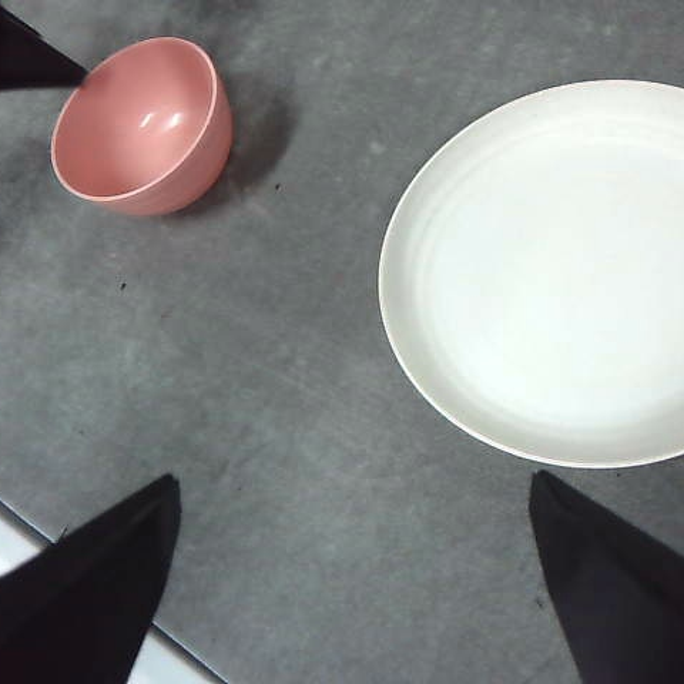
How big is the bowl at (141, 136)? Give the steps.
Physical span ~ 11.5 cm
Edge pixels: (57, 175), (223, 92)
Span in the image = sqrt((223 - 57)**2 + (175 - 92)**2) = 186 px
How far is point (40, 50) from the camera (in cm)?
39.2
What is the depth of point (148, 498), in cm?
11.0
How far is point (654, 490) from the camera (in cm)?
28.5
